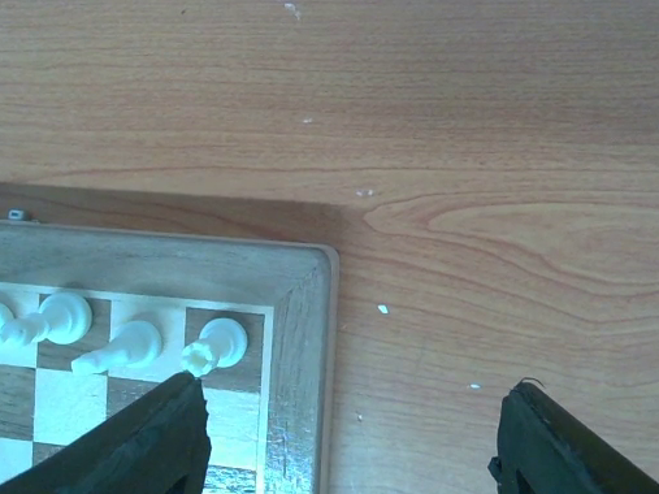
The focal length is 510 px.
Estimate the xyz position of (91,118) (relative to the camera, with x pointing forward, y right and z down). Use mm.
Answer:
(223, -103, -56)

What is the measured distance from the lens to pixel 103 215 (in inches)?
8.86

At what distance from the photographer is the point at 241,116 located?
212 millimetres

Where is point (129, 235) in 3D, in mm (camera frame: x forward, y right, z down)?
(198, -76, -4)

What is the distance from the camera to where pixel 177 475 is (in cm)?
8.4

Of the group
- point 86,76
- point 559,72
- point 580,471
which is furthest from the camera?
point 86,76

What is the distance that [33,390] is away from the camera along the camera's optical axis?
20.8 centimetres

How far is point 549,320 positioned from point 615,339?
0.026 meters

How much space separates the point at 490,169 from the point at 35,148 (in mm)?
197

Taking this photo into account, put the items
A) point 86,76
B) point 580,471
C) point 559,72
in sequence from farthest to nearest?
point 86,76 > point 559,72 > point 580,471

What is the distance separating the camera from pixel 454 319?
20.3 centimetres

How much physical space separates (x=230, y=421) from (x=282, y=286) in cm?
5.5

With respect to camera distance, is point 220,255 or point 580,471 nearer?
point 580,471

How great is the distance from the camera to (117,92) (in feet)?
0.722

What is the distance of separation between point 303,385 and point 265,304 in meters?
0.033

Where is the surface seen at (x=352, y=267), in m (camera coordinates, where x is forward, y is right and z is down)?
(0.209, 0.010, 0.008)

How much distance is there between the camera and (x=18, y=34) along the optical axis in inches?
8.90

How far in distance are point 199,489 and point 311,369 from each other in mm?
96

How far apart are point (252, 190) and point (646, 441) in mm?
186

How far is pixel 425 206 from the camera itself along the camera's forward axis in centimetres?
20.2

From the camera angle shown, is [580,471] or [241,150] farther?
[241,150]

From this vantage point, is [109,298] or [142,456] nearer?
[142,456]

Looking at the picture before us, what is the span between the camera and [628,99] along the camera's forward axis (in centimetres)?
18.7
